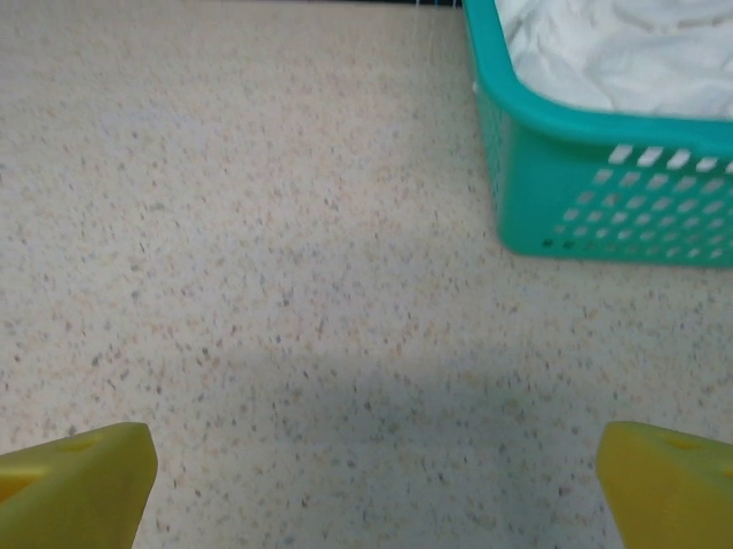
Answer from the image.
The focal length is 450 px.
how far r the fingers from the teal basket at column 591, row 185
[centimeters] Tell me briefly.
Right now, the teal basket at column 591, row 185 is 14.4 centimeters from the gripper tips.

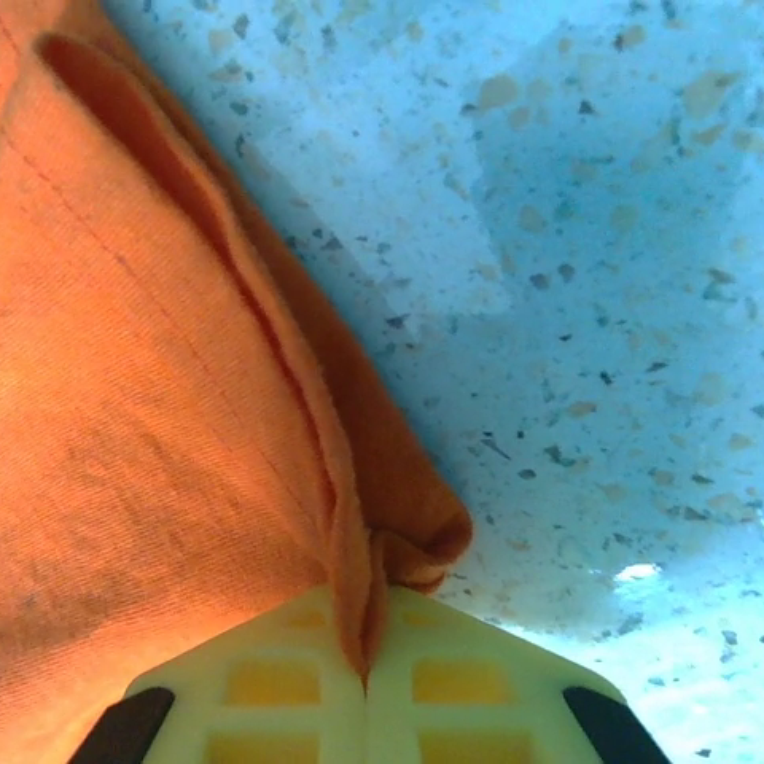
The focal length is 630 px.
how far r the fingers from the orange cloth at column 123, row 436
[centimeters] Tell me briefly.
Right now, the orange cloth at column 123, row 436 is 4.8 centimeters from the gripper tips.

